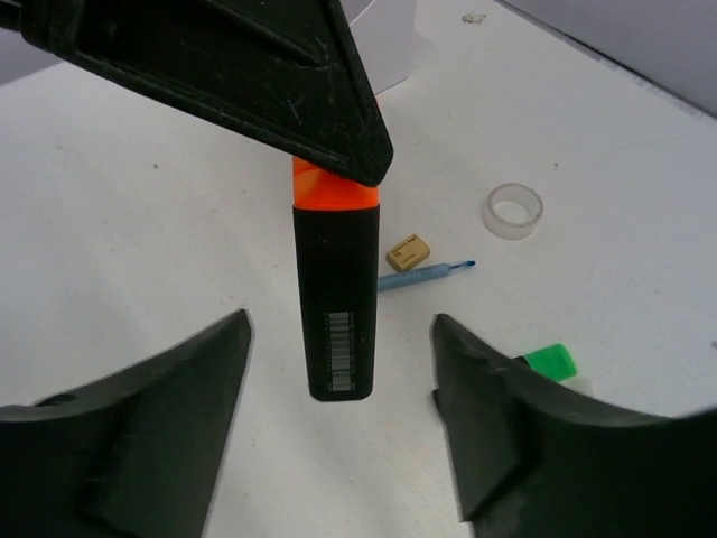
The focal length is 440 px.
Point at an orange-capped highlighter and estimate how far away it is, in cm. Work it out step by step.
Position in the image: (334, 207)
Endpoints: (298, 279), (376, 279)
Size in the image = 376 − 298 = 78 px
True size ≈ 2.3 cm
Depth = focal length × true size ÷ size in the image = 440 × 2.3 ÷ 78 = 13.0 cm
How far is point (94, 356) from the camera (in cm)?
35.0
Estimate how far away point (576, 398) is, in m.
0.081
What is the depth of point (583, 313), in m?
0.353
